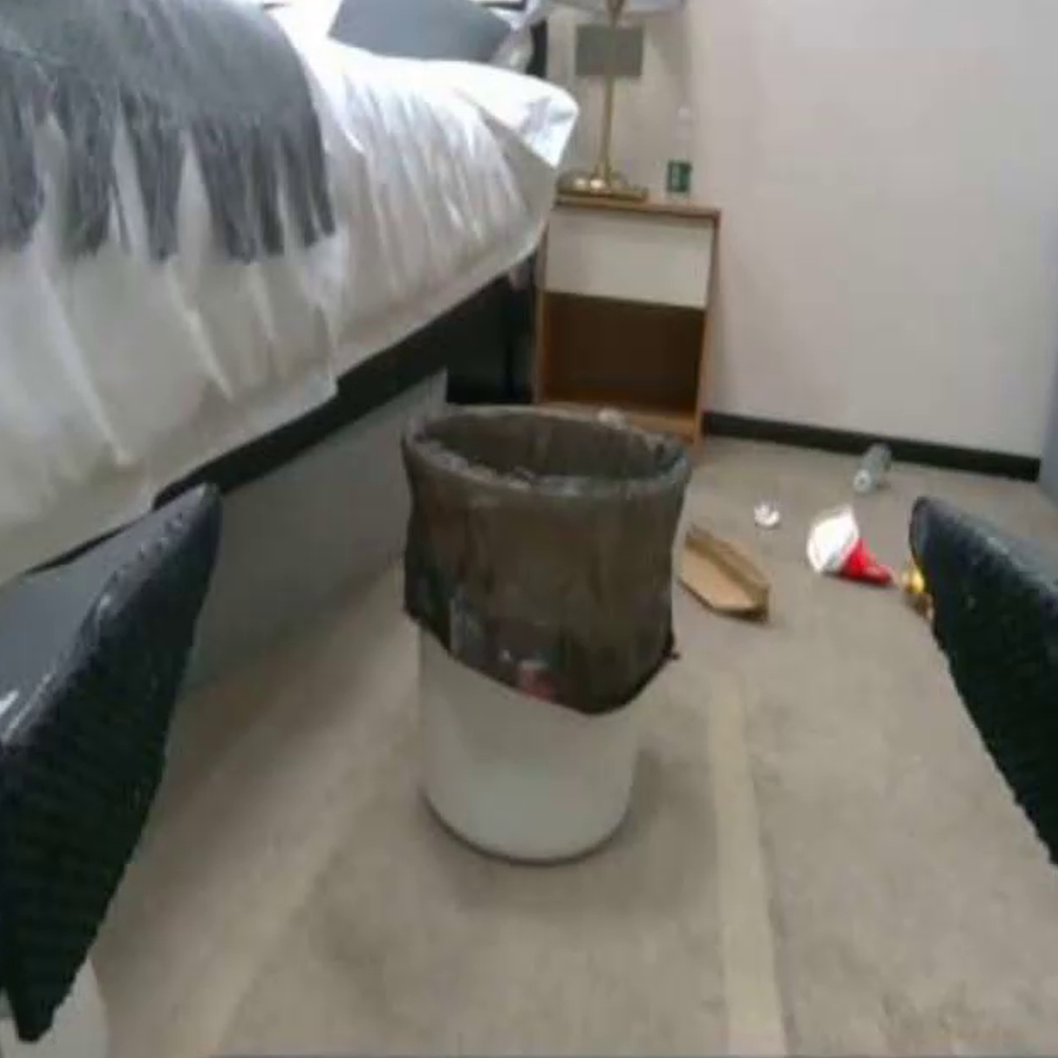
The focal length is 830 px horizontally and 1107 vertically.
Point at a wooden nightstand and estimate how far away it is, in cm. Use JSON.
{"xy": [630, 269], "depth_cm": 176.4}
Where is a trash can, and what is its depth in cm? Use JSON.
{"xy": [545, 511], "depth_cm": 61.0}
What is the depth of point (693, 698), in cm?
96.1
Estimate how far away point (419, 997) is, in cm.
56.7
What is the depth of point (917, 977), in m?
0.621
